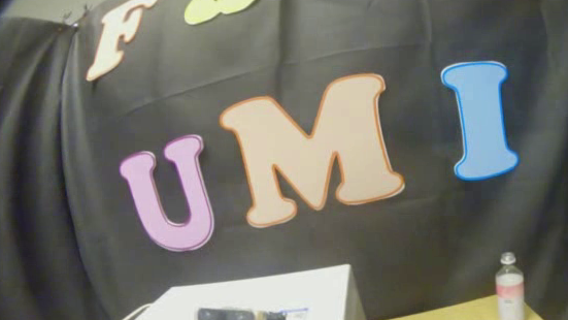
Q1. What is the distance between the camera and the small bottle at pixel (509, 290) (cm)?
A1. 49.2 cm

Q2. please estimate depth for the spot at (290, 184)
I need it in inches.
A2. 29.5 in

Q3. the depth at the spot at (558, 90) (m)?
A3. 0.573 m

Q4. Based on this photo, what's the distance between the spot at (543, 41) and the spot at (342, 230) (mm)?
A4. 726 mm

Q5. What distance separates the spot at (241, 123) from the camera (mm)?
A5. 769 mm

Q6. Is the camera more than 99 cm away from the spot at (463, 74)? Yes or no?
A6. no

